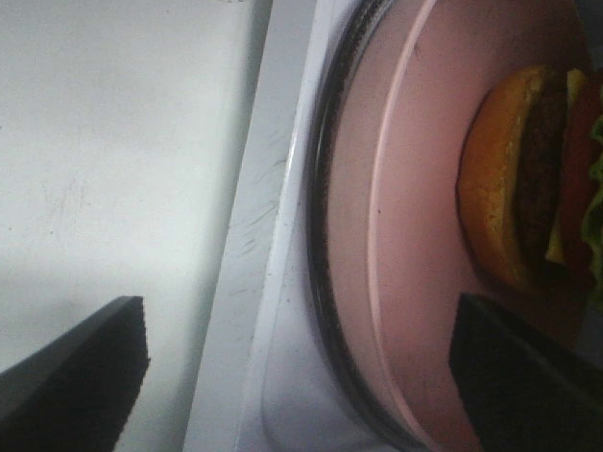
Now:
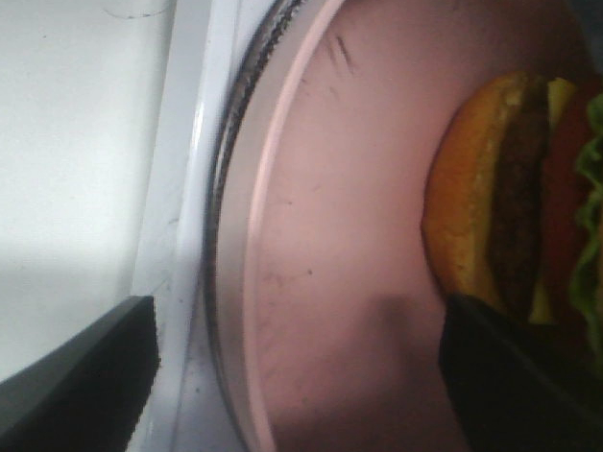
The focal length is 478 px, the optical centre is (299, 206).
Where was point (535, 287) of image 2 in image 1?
[552, 231]
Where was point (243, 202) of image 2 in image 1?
[364, 134]
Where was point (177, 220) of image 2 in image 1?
[284, 160]
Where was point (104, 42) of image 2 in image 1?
[210, 20]
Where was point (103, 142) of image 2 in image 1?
[205, 102]
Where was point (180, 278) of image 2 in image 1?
[285, 205]
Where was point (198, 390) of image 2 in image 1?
[288, 300]
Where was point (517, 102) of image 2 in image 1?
[538, 88]
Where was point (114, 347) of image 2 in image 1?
on the gripper
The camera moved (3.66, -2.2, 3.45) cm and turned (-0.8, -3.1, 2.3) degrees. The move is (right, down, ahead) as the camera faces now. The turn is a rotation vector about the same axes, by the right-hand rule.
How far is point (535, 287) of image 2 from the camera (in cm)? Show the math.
Same point in image 1: (552, 231)
Lens distortion: small
With the camera's turn undone = (552, 231) rotated by (0.8, 3.1, -2.3) degrees = (587, 214)
Shift in y = 214 - 287 = -73 px
Pixels from centre = 214 - 206 = 8 px
Depth = (focal length * move down - pixels from centre * move ahead) / shift = (478 * (-2.2) - 8 * 3.45) / (-73) = (-1051.6 - 27.6) / (-73) = -1079.2 / (-73) = 14.8 cm
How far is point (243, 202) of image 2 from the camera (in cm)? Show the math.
Same point in image 1: (364, 134)
Lens distortion: small
With the camera's turn undone = (364, 134) rotated by (0.8, 3.1, -2.3) degrees = (388, 123)
Shift in x = 388 - 243 = 145 px
Pixels from centre = 388 - 299 = 89 px
Depth = (focal length * move right - pixels from centre * move ahead) / shift = (478 * 3.66 - 89 * 3.45) / 145 = (1749.48 - 307.05) / 145 = 1442.43 / 145 = 9.9 cm
